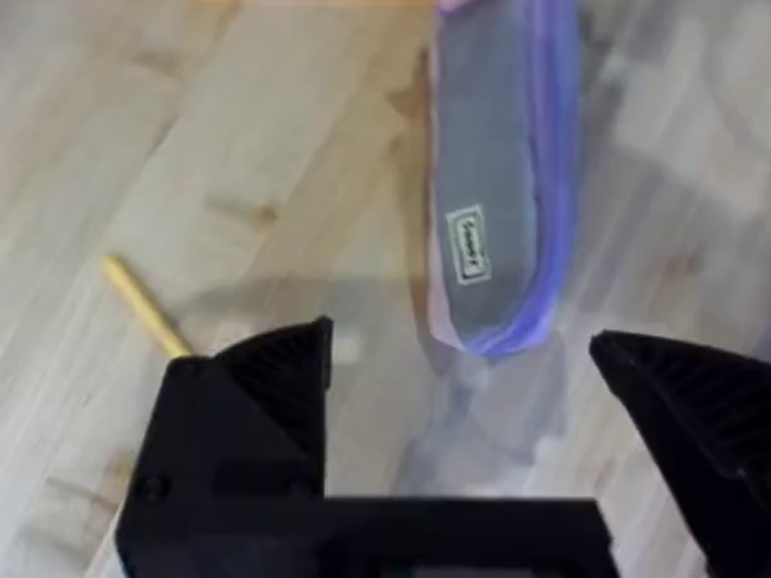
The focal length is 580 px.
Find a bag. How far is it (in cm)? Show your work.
Position in the image: (506, 47)
Endpoints: (431, 177), (576, 178)
Size in pixels = sqrt((576 - 431)**2 + (178 - 177)**2) = 145 px
True size ~ 7.4 cm
Distance = focal length * true size / size in pixels = 580 * 7.4 / 145 = 29.6 cm
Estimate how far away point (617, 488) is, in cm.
34.8
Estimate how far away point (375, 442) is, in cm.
34.9
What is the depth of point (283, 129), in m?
0.363
